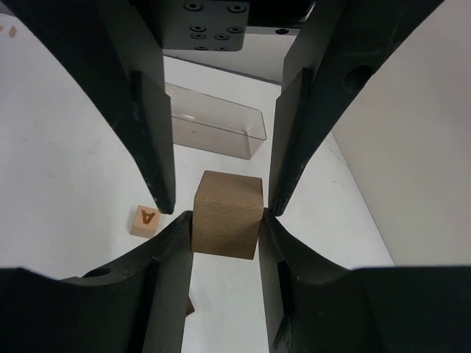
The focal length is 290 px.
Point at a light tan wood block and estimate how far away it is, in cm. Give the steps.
Location: (146, 218)
Edges: (142, 236), (150, 208)
Size in pixels = sqrt((150 - 142)**2 + (236 - 208)**2) = 29 px
Physical size ~ 3.7 cm
Depth = focal length * physical size / size in pixels = 290 * 3.7 / 29 = 37.0 cm
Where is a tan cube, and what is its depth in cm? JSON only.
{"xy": [228, 209], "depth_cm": 12.8}
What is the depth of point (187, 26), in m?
0.12
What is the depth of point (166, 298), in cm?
8.5
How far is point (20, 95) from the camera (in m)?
0.42
